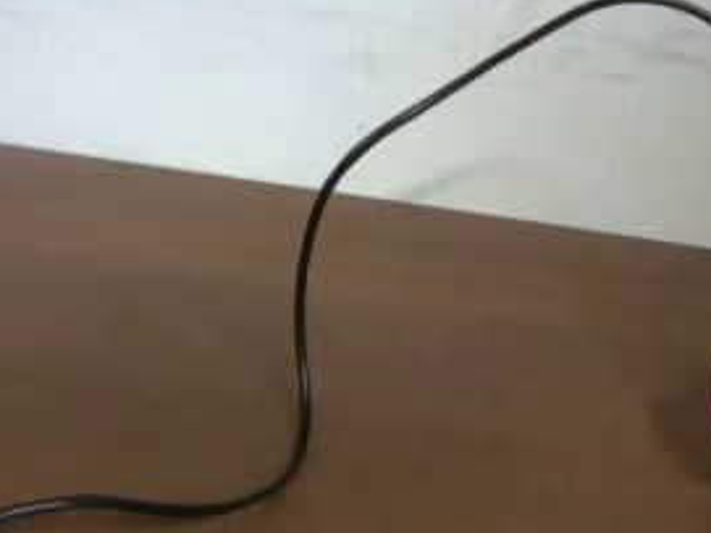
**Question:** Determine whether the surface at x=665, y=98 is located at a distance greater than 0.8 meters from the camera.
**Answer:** No.

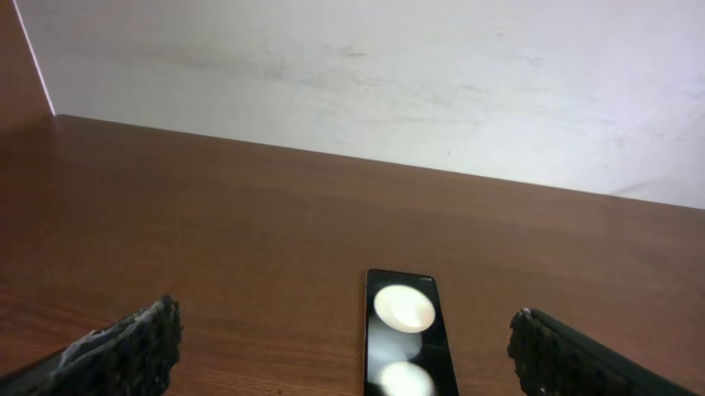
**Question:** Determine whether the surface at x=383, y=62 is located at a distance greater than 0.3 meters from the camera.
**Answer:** Yes.

